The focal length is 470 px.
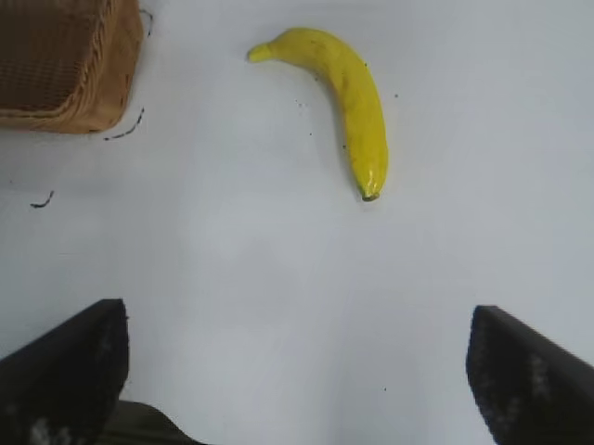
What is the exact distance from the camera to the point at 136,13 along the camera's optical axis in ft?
1.454

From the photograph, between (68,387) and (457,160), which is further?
(457,160)

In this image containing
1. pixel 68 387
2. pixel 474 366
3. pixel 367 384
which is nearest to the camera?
pixel 68 387

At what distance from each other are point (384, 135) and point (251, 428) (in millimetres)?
250

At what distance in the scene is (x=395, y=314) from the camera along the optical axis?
1.210 ft

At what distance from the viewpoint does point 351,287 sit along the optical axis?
0.379 meters

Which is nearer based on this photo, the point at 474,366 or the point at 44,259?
the point at 474,366

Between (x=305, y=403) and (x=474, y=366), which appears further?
(x=305, y=403)

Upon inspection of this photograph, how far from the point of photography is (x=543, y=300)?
35.9cm

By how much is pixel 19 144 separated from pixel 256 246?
254 millimetres

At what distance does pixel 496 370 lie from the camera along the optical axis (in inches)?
4.25

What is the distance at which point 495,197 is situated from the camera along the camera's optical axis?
38.5 centimetres

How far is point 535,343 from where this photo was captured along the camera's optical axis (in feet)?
0.322

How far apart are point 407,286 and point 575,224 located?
13.8 cm

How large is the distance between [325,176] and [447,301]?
142 mm

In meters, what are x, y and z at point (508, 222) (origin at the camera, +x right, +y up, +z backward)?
(0.164, -0.008, -0.379)

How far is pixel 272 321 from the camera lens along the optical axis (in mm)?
379

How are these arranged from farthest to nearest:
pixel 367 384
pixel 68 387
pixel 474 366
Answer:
pixel 367 384
pixel 474 366
pixel 68 387

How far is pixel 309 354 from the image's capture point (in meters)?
0.368

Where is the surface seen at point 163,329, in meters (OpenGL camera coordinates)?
(-0.111, -0.095, -0.388)

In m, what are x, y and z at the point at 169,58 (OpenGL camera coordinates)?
(-0.126, 0.149, -0.464)

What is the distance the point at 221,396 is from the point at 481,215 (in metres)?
0.248

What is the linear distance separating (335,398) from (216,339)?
103 millimetres
